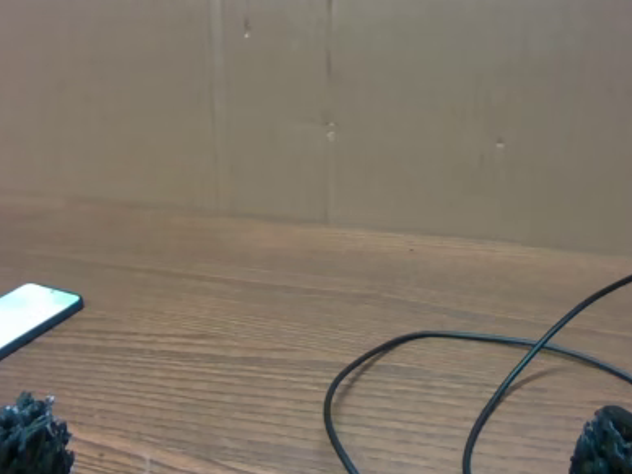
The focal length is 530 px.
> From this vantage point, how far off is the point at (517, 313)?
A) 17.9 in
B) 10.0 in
A
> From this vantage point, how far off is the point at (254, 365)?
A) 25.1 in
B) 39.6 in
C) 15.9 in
C
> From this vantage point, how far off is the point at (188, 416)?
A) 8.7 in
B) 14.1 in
B
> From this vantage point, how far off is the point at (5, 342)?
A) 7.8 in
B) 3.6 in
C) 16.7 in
C
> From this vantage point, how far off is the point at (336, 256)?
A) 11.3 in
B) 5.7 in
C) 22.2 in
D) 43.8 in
C
